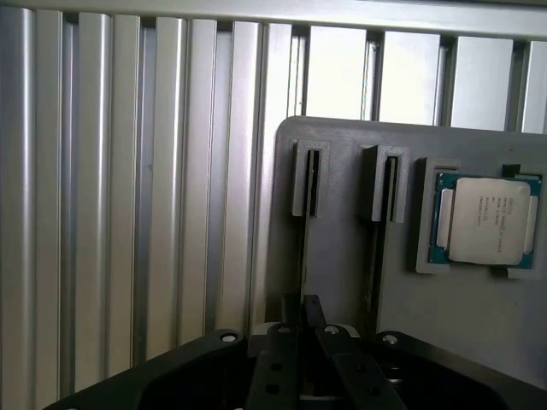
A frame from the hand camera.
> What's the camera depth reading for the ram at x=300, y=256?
Around 17.3 centimeters.
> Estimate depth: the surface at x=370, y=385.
Around 7.6 centimeters.
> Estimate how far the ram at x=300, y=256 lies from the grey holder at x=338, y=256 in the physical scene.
Around 2.0 centimeters.
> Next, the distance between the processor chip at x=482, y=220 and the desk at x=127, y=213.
Around 18.1 centimeters.
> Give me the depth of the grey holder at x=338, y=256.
Around 17.5 centimeters.
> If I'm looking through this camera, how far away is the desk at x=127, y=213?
Around 18.1 centimeters.
